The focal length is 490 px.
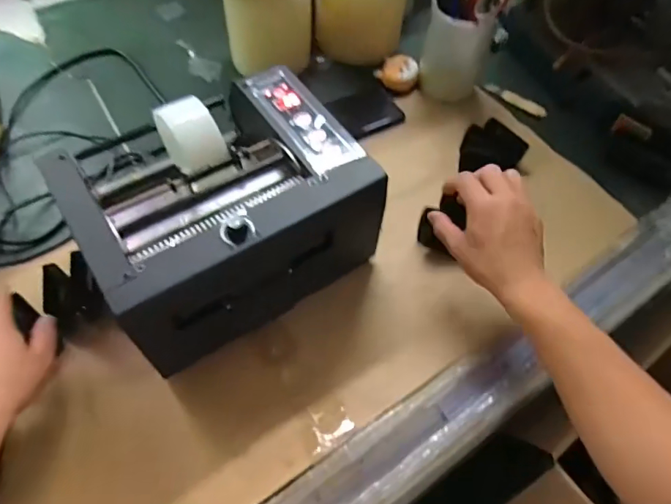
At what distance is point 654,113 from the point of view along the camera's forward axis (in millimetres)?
670

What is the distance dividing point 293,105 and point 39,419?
0.386 meters

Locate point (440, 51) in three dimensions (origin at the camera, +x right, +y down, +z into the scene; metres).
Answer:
(0.145, -0.277, 0.675)

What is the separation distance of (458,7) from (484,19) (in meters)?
0.037

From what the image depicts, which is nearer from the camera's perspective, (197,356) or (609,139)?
(197,356)

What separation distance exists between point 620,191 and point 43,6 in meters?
0.923

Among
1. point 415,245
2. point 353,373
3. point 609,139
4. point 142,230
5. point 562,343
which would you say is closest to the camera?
point 562,343

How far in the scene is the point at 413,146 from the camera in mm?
671

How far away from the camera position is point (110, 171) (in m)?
0.608

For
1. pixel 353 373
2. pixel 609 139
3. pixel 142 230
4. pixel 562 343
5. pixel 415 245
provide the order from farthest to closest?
pixel 609 139 → pixel 415 245 → pixel 353 373 → pixel 142 230 → pixel 562 343

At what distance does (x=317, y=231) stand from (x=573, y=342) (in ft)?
0.784

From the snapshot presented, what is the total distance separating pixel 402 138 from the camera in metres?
0.678

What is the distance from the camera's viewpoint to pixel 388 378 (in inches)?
20.16

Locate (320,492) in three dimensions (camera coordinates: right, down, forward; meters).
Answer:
(-0.013, 0.212, 0.435)

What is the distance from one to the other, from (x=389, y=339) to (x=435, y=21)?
42.8cm

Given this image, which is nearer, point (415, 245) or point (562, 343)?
point (562, 343)

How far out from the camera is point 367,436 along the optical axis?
1.425 ft

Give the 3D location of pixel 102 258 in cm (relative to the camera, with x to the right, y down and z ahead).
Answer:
(-18.5, 0.5, 40.0)

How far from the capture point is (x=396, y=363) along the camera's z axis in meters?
0.521

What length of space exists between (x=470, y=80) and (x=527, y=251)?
34.4 centimetres

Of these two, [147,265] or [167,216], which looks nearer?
[147,265]

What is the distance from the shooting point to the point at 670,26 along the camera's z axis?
0.726 meters

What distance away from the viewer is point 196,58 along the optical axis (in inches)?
29.75
